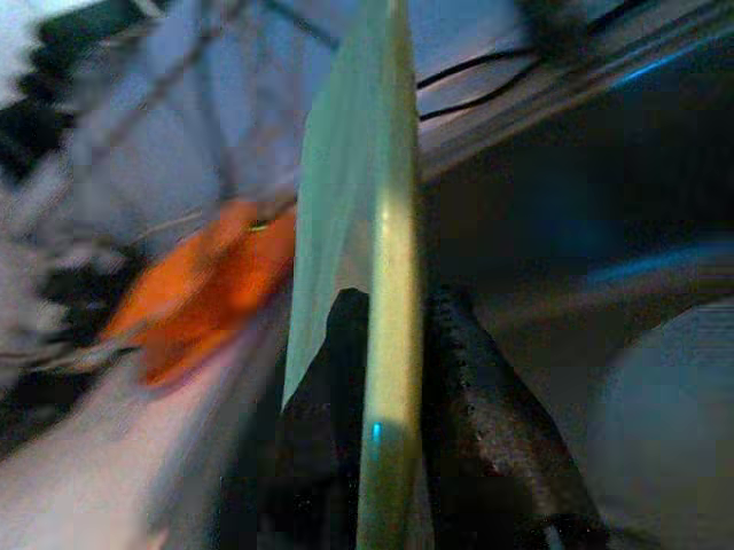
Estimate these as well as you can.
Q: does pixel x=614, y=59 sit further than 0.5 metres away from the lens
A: No
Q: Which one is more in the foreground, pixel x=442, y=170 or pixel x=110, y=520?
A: Should be pixel x=110, y=520.
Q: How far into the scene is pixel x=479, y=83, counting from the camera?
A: Pixel x=479, y=83 sits about 0.411 metres away.
